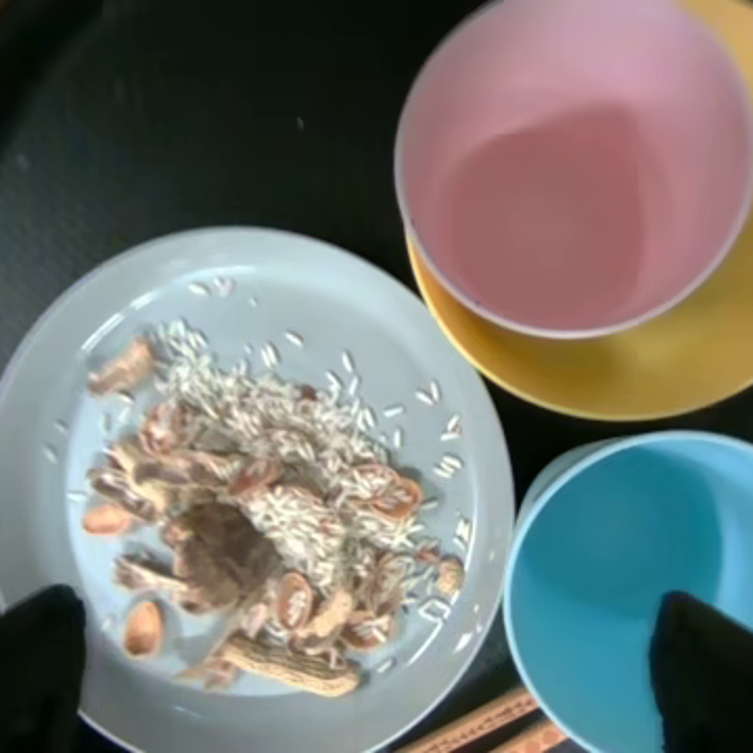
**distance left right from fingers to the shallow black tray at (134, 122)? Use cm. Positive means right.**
-8.7

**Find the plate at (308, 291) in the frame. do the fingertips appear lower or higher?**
lower

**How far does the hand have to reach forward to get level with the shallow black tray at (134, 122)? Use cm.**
19.6

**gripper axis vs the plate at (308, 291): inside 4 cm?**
yes

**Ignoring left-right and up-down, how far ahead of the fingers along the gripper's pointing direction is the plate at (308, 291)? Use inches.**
6.0

